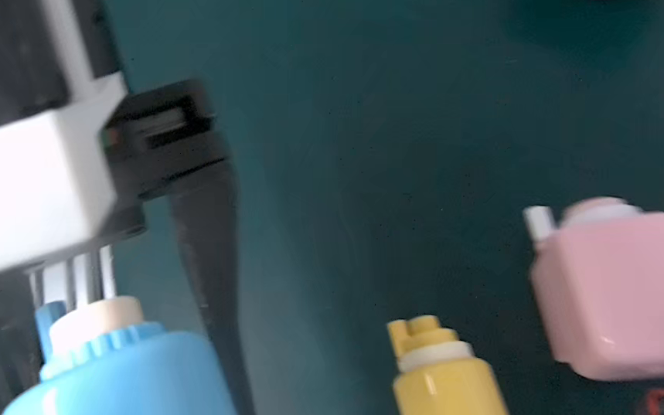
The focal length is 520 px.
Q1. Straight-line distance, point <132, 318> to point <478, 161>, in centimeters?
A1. Around 32.1 cm, point to point.

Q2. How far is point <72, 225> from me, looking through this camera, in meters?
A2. Approximately 0.069 m.

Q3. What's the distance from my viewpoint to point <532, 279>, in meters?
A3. Somewhere near 0.369 m.

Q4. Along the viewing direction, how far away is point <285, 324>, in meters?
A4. Close to 0.369 m.

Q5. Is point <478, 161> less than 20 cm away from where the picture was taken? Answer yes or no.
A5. No.

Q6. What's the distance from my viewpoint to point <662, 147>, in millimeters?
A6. Somewhere near 396 mm.

